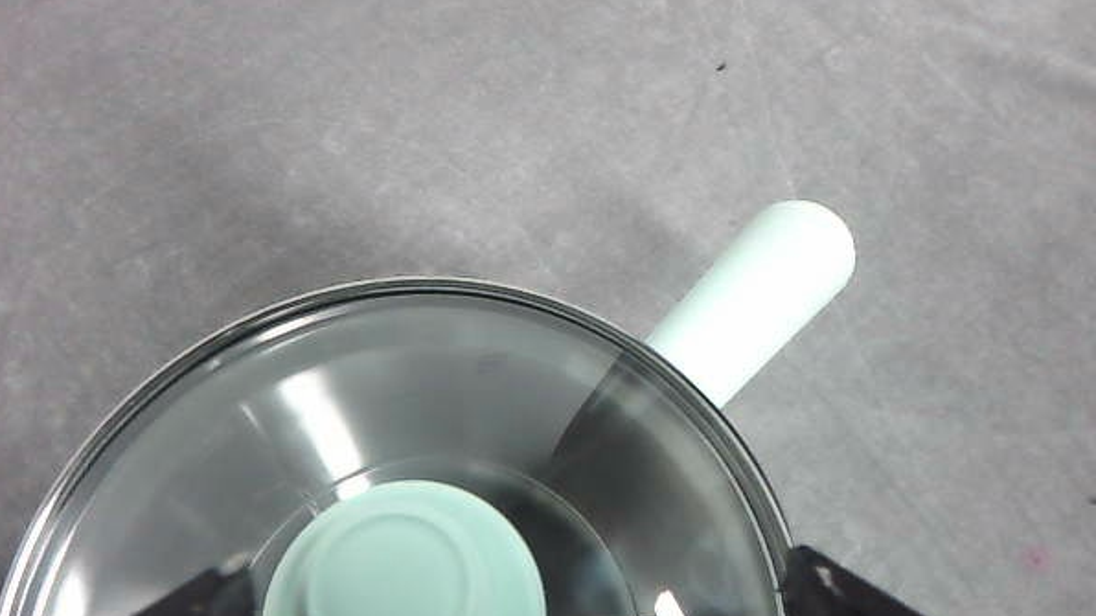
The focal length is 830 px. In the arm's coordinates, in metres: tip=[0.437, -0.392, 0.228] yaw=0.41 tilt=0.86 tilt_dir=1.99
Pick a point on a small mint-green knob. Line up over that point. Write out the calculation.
Small mint-green knob: pixel (403, 615)
Going straight down, the gripper lands at: (529, 608)
Gap right in the image ≈ -0.019 m
Gap up in the image ≈ -0.004 m
Image right, in the arm's axes = (cos(yaw), sin(yaw)) = (cos(0.41), sin(0.41)) = (0.917, 0.399)
Image up, in the arm's axes = (-sin(yaw), cos(yaw)) = (-0.399, 0.917)
Move = gap right × image right + gap up × image up = -0.019 × (0.917, 0.399) + (-0.004) × (-0.399, 0.917) = (-0.016, -0.011) m
New position = tip + move = (0.437, -0.392) + (-0.016, -0.011) = (0.421, -0.403) m
Length of the move = √((-0.016)² + (-0.011)²) = 0.019 m
Already lined up (within 0.02 m)? 0.019 < 0.02, so yes
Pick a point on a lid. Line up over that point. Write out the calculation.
Lid: pixel (490, 392)
Going straight down, the gripper lands at: (529, 608)
Gap right in the image ≈ -0.009 m
Gap up in the image ≈ 0.056 m
Image right, in the arm's axes = (cos(yaw), sin(yaw)) = (cos(0.41), sin(0.41)) = (0.917, 0.399)
Image up, in the arm's axes = (-sin(yaw), cos(yaw)) = (-0.399, 0.917)
Move = gap right × image right + gap up × image up = -0.009 × (0.917, 0.399) + 0.056 × (-0.399, 0.917) = (-0.031, 0.048) m
New position = tip + move = (0.437, -0.392) + (-0.031, 0.048) = (0.406, -0.344) m
Length of the move = √((-0.031)² + 0.048²) = 0.057 m
Already lined up (within 0.02 m)? 0.057 ≥ 0.02, so no
